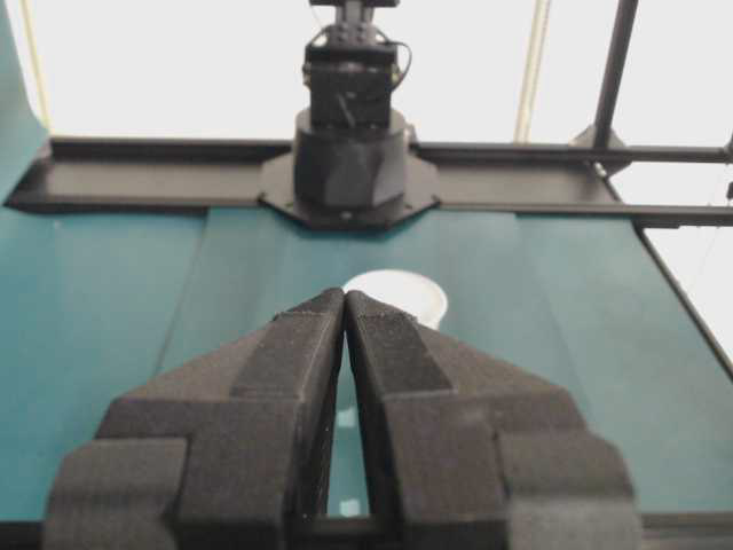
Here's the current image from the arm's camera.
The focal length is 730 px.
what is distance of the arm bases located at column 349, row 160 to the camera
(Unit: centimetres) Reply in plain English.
The depth of the arm bases located at column 349, row 160 is 72.6 cm.
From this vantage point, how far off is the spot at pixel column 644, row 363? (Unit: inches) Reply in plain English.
The camera sees the spot at pixel column 644, row 363 at a depth of 22.0 in.
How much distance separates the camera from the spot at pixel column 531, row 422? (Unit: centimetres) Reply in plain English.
Looking through the camera, the spot at pixel column 531, row 422 is about 8.8 cm away.
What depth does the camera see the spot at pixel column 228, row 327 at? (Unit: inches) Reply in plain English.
The spot at pixel column 228, row 327 appears at a camera distance of 23.0 in.
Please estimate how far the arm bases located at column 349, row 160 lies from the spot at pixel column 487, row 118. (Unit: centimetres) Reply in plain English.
Measured point to point, the arm bases located at column 349, row 160 and the spot at pixel column 487, row 118 are 45.1 cm apart.
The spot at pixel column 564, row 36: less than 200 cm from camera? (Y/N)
Y
